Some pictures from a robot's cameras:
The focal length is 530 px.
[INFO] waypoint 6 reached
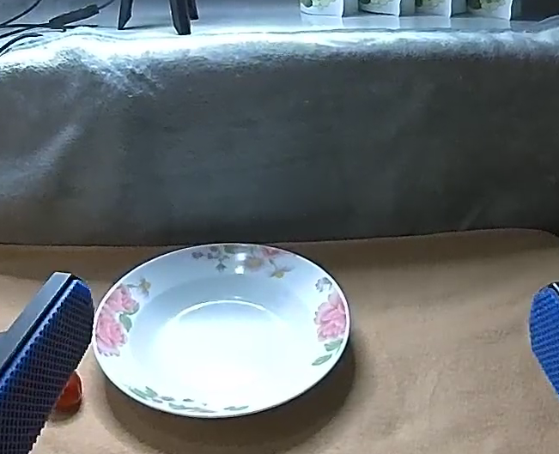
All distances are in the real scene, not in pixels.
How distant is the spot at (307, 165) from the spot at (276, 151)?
2.8 centimetres
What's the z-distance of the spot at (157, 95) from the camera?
39.0 centimetres
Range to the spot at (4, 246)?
45.7 centimetres
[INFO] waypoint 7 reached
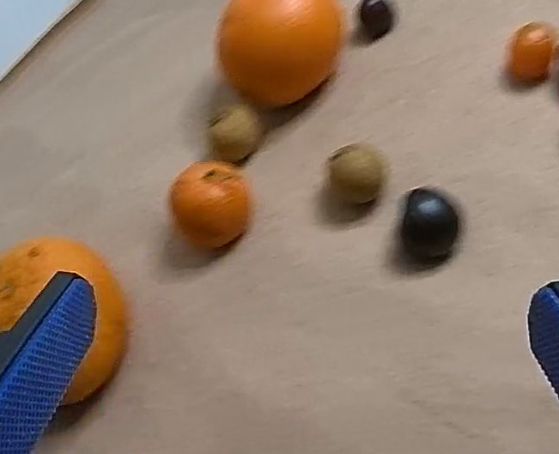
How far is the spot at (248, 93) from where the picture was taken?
25.6 centimetres
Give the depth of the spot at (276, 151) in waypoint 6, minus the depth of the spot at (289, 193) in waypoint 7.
18.2 centimetres
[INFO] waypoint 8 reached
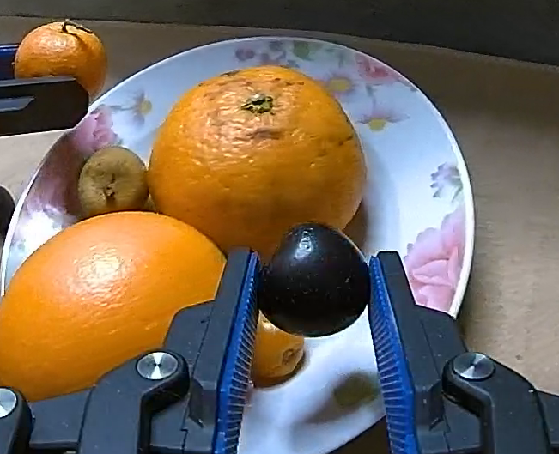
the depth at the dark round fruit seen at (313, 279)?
11.6 centimetres
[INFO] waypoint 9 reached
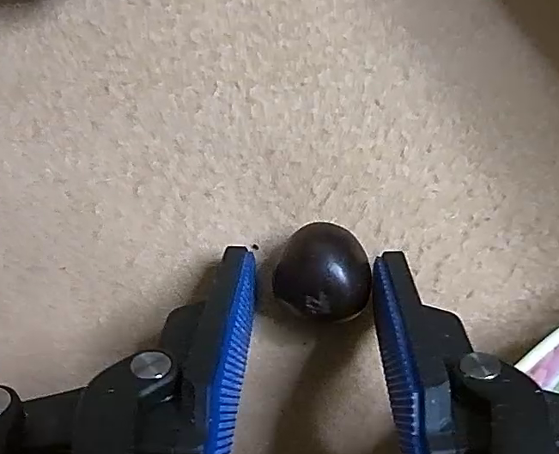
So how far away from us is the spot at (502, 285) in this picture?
13.4 centimetres
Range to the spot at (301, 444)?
12.4 centimetres
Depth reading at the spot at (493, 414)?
6.8 centimetres
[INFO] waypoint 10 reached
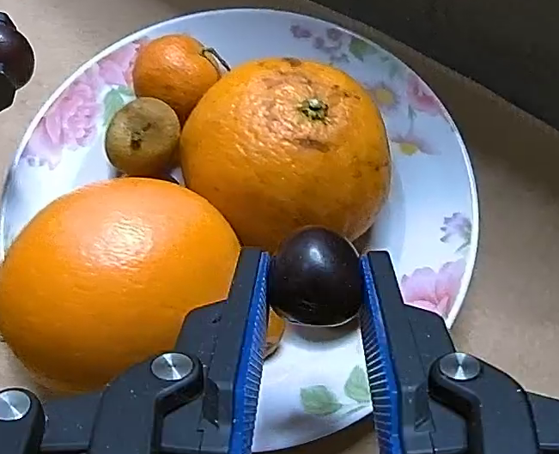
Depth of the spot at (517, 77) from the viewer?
20.0 centimetres
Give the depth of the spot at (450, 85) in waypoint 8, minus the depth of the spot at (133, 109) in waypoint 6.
-18.7 centimetres
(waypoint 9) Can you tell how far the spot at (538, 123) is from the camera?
14.1 centimetres
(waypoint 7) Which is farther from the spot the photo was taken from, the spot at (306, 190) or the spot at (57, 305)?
the spot at (306, 190)
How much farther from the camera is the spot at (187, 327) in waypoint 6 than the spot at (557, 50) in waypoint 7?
16.8 centimetres
